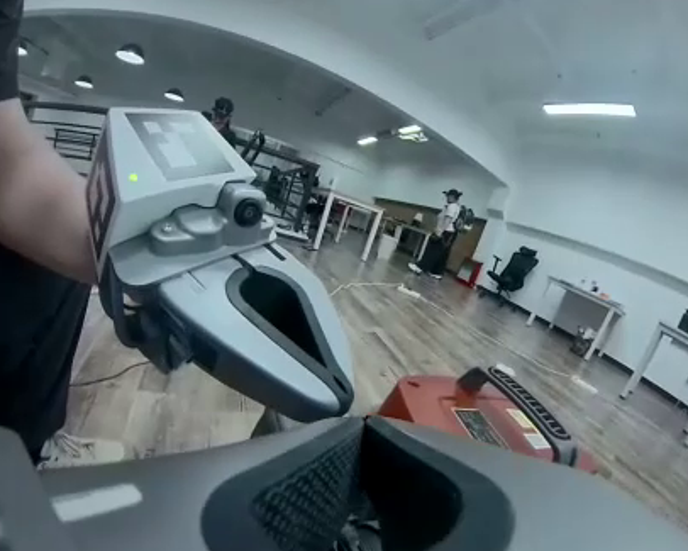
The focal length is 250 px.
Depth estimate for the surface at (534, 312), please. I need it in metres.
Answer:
~3.20 metres.
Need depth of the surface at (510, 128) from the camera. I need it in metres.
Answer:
~4.06 metres.
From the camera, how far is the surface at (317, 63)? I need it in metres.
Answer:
~2.71 metres.
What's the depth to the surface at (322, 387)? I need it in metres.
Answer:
~0.11 metres.
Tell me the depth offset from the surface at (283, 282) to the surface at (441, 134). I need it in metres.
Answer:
~3.44 metres.
